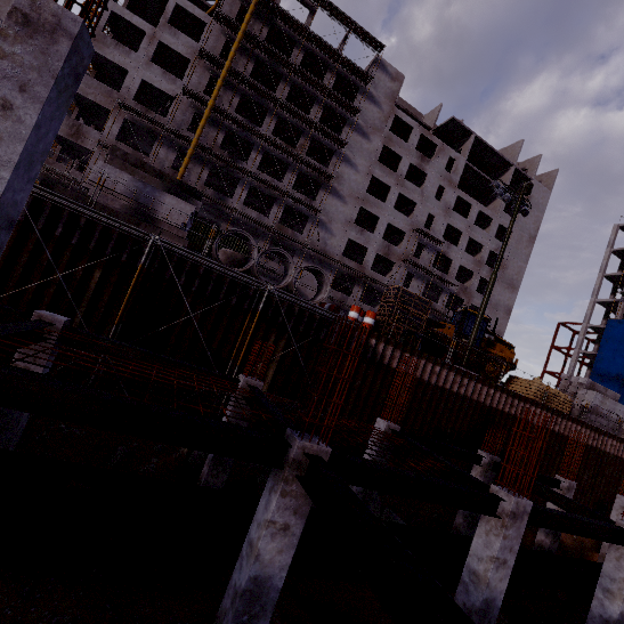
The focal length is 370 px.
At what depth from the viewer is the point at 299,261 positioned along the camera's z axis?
40.3m

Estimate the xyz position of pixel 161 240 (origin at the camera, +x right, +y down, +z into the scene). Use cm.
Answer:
(-479, -227, 1208)

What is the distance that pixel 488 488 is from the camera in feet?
25.8

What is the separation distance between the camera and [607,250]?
5232 cm

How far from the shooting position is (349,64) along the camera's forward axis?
132ft

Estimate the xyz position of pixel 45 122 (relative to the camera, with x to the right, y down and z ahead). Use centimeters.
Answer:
(-312, -221, 457)

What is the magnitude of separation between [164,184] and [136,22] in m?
27.9

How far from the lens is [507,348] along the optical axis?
23.3 m

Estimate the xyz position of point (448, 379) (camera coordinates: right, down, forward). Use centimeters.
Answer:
(704, 347, 1822)

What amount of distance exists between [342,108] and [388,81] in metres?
7.35

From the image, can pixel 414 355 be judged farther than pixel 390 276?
No

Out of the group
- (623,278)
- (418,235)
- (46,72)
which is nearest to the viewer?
(46,72)

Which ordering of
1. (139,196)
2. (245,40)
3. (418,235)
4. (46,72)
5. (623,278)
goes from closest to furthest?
1. (46,72)
2. (139,196)
3. (245,40)
4. (418,235)
5. (623,278)

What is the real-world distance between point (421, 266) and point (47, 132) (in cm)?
4259

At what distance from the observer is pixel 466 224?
47.8 metres

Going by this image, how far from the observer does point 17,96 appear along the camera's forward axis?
4321 mm

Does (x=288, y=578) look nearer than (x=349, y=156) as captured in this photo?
Yes

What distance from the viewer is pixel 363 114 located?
4233cm

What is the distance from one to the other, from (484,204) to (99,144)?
157 feet

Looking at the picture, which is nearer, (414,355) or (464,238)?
(414,355)

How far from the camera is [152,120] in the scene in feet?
112

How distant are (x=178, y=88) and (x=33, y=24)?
37311 millimetres

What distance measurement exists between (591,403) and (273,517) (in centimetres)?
2552
